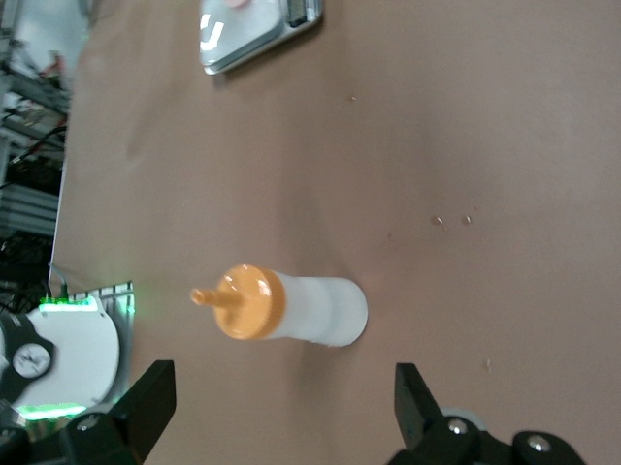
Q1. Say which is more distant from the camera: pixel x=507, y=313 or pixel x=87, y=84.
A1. pixel x=87, y=84

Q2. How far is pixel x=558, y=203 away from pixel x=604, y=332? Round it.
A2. 11cm

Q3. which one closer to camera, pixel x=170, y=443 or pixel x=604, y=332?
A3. pixel x=604, y=332

